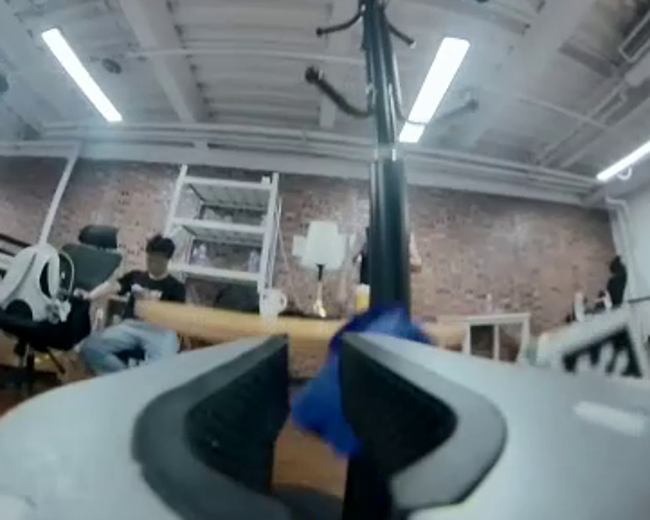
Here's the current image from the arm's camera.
Prompt: Give me the range from the camera to pixel (211, 177). (Unit: m)
Response: About 2.8 m.

Prompt: How much distance separates the camera from pixel (207, 236) in m?
Response: It's roughly 2.6 m from the lens.

Prompt: Check which of pixel (521, 87) and pixel (541, 153) is farther from the camera.
Response: Pixel (541, 153) is the more distant one.

Prompt: What is the depth value of pixel (177, 139) in m?
Response: The camera is 2.6 m from pixel (177, 139).

Prompt: I'm checking: pixel (202, 240) further than 5 m from the camera?
Response: no

